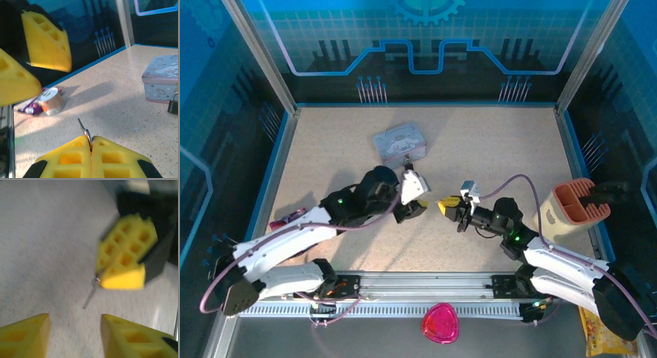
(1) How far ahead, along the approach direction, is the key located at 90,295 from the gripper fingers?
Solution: 198 mm.
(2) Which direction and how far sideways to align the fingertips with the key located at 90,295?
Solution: 38 mm to the right.
